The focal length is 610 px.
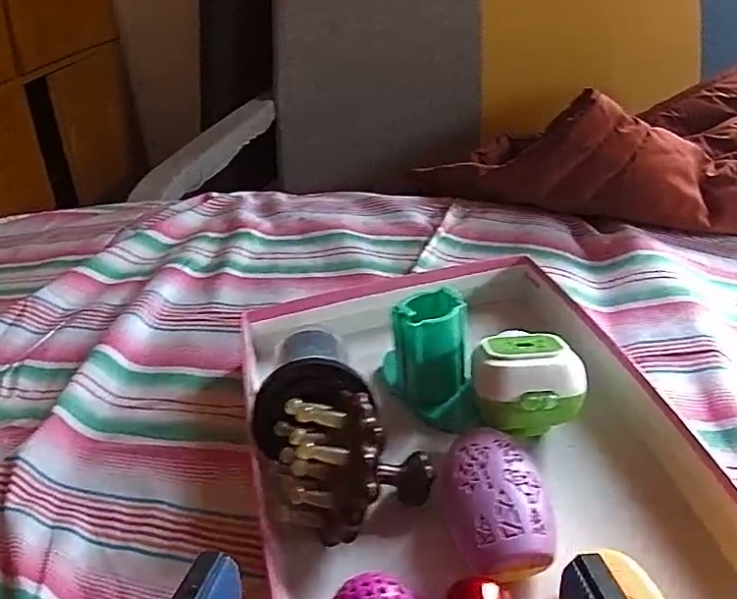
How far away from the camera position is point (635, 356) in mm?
344

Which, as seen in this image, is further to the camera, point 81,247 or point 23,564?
point 81,247

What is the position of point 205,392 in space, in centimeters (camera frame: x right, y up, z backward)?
(-9.9, -5.4, -35.3)

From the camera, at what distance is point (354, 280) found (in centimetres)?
43.9

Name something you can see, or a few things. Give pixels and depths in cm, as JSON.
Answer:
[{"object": "tray", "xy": [715, 502], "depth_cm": 21.9}]

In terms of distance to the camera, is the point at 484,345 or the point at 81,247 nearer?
the point at 484,345

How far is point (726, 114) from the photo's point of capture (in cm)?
62.4

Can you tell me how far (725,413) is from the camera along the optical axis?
0.915 feet

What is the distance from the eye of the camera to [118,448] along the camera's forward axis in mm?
321

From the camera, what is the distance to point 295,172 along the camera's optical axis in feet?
3.731

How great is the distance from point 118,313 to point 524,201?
13.85 inches

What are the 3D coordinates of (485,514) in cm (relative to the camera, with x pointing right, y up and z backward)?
(4.5, -8.2, -21.9)

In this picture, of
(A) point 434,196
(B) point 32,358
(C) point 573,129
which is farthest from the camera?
(A) point 434,196

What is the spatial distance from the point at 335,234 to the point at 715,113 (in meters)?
0.506

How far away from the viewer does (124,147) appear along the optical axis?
138.4cm

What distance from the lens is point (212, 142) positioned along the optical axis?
903 mm

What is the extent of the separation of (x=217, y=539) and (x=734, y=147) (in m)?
0.607

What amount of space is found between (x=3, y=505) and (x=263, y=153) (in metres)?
0.954
